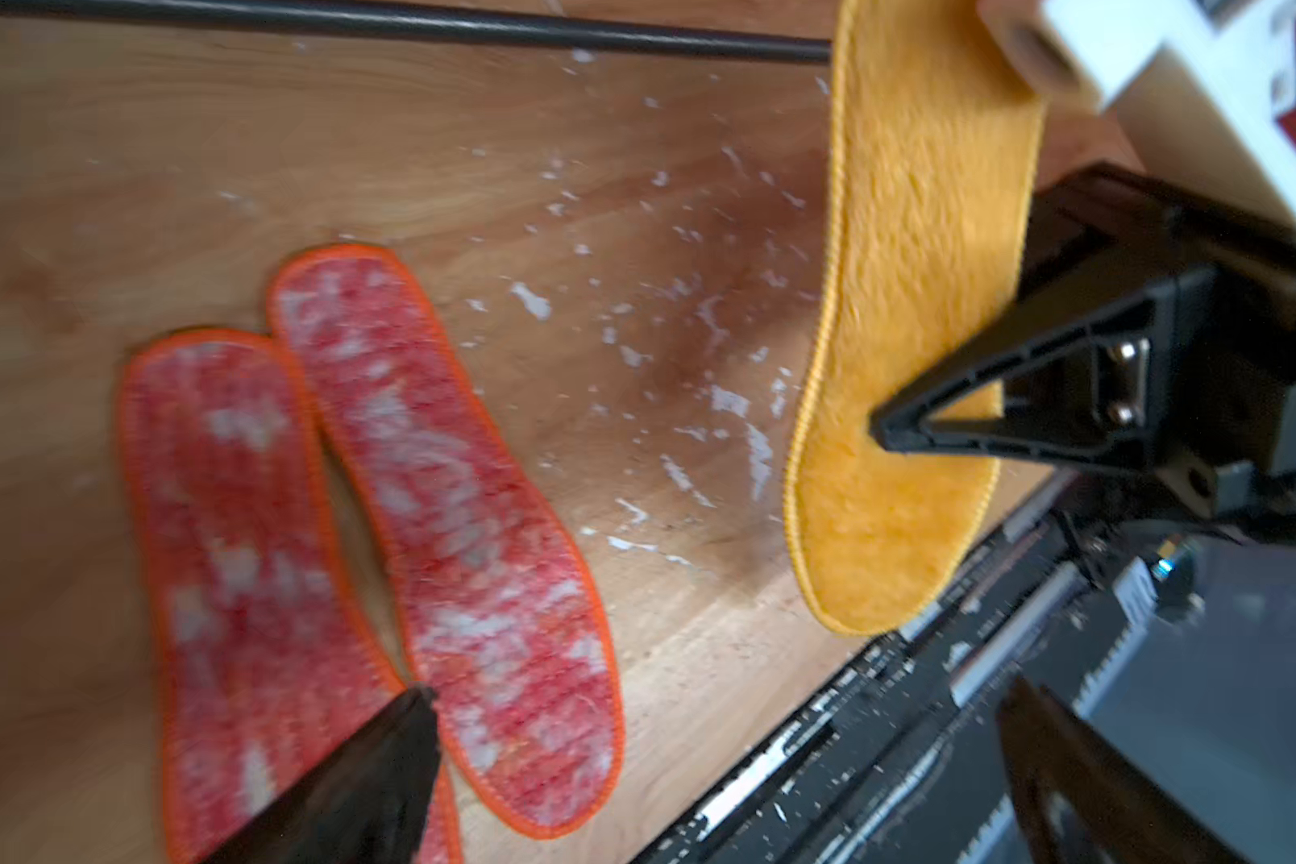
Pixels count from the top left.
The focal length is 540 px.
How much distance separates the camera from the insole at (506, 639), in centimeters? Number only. 22.1
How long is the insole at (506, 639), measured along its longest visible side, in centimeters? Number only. 24.1
